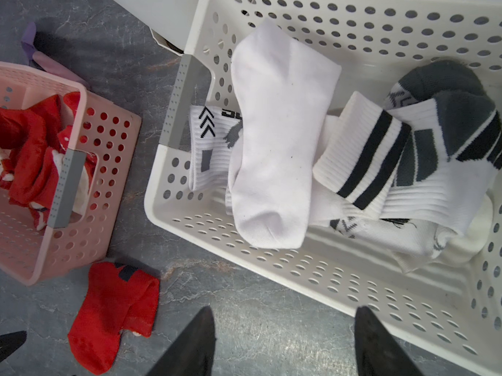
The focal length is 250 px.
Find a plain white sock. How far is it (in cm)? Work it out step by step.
Location: (284, 78)
Edges: (248, 242), (292, 38)
Size in pixels = √((292 − 248)² + (242 − 38)²) = 209 px
Actual size ≈ 16.0 cm
Depth = focal length × actual size ÷ size in pixels = 250 × 16.0 ÷ 209 = 19.1 cm
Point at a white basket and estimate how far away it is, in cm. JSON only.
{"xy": [484, 313], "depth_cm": 18.0}
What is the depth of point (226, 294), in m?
0.280
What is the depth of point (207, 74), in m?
0.260
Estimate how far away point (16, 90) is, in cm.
39.7
